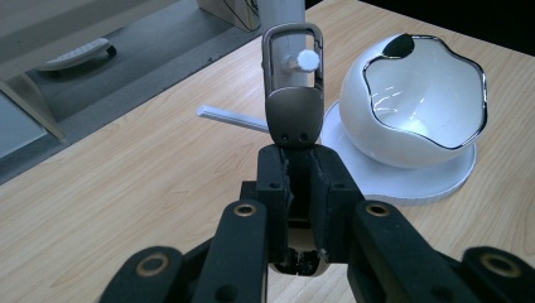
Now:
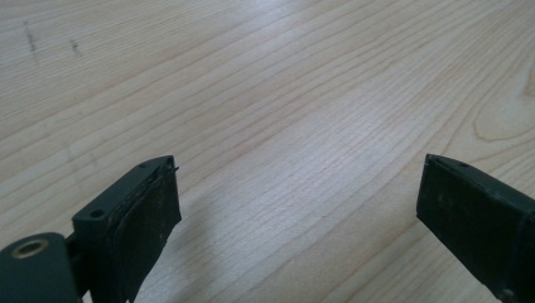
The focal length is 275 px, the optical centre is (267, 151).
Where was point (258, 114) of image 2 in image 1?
out of view
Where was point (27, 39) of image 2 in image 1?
out of view
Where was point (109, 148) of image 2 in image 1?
out of view
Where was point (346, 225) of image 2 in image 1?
out of view
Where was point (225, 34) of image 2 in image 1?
out of view
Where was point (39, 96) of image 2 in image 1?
out of view
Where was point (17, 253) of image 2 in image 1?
on the gripper
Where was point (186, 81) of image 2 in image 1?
out of view
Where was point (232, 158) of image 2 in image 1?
out of view
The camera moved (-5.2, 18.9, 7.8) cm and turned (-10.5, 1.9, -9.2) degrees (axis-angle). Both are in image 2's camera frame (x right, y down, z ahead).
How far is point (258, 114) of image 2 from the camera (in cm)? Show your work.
Match in image 1: out of view, so can't triangulate
Depth ~ 13.6 cm
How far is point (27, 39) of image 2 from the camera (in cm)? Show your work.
Match in image 1: out of view, so can't triangulate
Depth ~ 16.1 cm
